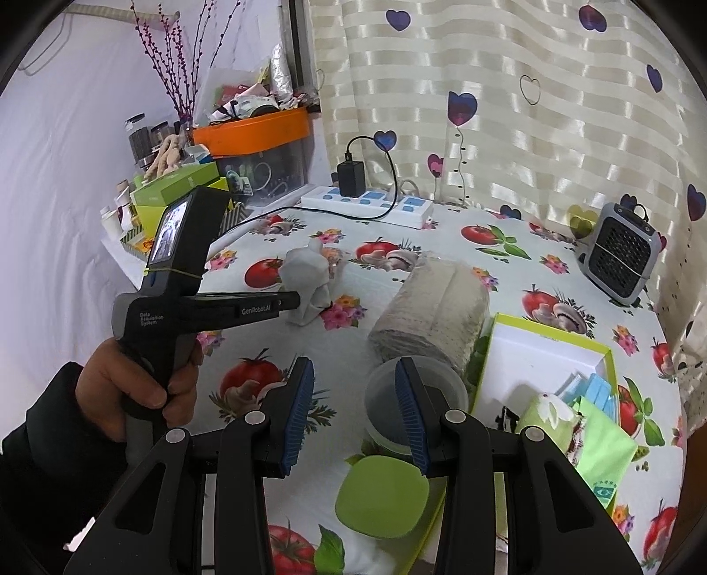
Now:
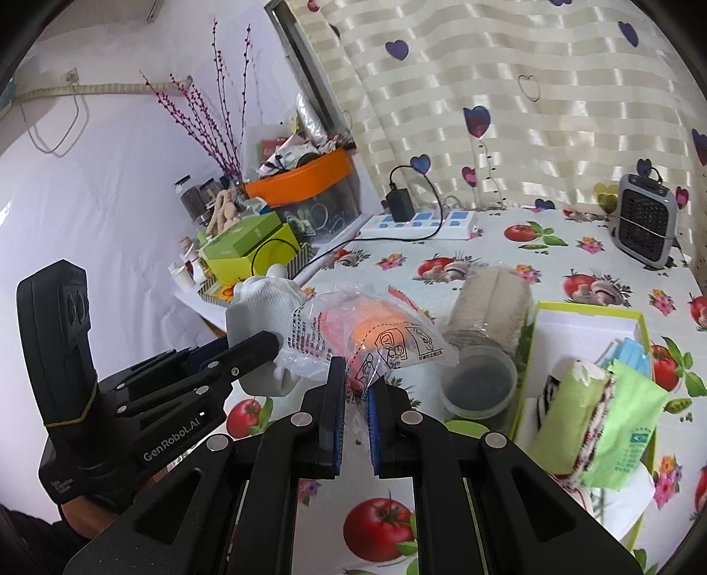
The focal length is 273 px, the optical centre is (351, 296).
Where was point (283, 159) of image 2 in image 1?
[238, 107]
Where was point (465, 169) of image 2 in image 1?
[432, 156]
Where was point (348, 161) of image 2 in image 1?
[308, 124]
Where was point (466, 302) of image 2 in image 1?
[409, 298]
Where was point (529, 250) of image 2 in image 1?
[487, 254]
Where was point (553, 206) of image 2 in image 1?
[519, 216]
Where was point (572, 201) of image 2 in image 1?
[542, 216]
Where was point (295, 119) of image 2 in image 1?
[265, 69]
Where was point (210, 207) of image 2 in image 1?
[155, 150]
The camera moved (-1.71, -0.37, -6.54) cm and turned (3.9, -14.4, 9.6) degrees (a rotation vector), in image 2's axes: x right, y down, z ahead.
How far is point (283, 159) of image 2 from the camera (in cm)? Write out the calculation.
Same point in image 1: (238, 107)
Lens distortion: too large to triangulate
Estimated depth ≈ 57.5 cm
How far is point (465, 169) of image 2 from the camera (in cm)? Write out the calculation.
Same point in image 1: (432, 156)
Lens distortion: too large to triangulate
Estimated depth ≈ 50.9 cm
